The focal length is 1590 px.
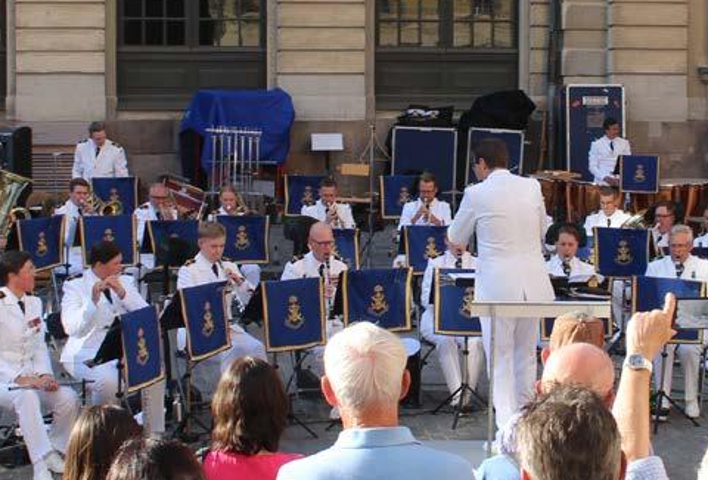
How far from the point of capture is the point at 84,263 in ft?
50.4

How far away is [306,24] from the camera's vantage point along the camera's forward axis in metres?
25.0

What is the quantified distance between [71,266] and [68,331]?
4.40m

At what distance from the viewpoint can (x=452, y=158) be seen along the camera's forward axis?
79.9 ft

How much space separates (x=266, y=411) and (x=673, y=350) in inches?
335

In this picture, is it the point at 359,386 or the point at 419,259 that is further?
the point at 419,259

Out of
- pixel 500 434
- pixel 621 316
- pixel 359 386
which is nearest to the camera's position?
pixel 359 386

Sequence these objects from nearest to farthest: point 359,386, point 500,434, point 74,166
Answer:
1. point 359,386
2. point 500,434
3. point 74,166

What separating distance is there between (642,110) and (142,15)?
818 centimetres

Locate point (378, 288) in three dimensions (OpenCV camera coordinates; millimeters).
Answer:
(207, 414, 13528)

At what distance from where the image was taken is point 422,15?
1033 inches

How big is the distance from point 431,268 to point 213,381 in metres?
2.28

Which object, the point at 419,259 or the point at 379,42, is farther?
the point at 379,42

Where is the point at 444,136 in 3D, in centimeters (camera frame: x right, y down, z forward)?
(139, -158, 2438)

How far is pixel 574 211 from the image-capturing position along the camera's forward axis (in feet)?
74.3

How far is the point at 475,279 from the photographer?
38.7 feet

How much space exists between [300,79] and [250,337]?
11983 millimetres

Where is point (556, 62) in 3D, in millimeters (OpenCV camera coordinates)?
(3272, -2856, 25683)

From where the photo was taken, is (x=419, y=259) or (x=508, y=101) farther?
(x=508, y=101)

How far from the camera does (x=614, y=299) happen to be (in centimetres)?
1547

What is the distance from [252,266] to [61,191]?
28.0 feet

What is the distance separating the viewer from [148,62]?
83.9ft

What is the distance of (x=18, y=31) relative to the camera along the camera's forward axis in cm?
2459
